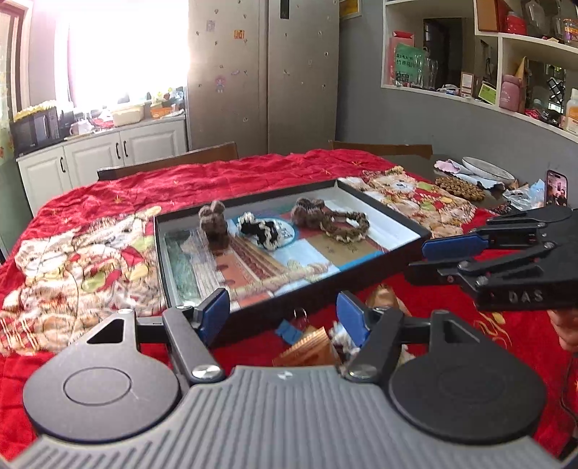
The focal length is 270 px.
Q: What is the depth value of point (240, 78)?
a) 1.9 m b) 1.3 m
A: b) 1.3 m
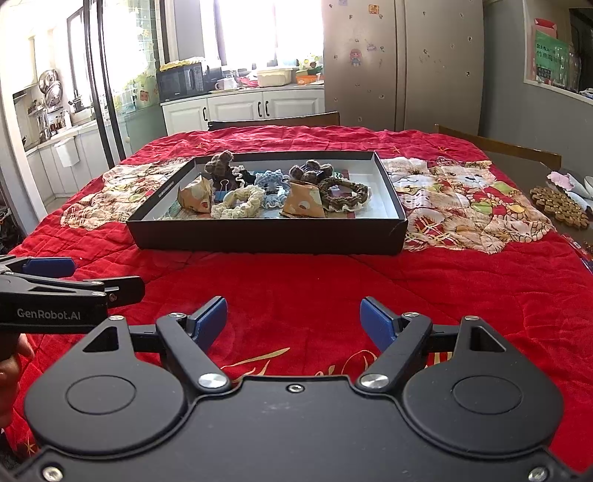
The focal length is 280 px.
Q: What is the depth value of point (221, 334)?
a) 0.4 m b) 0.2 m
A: b) 0.2 m
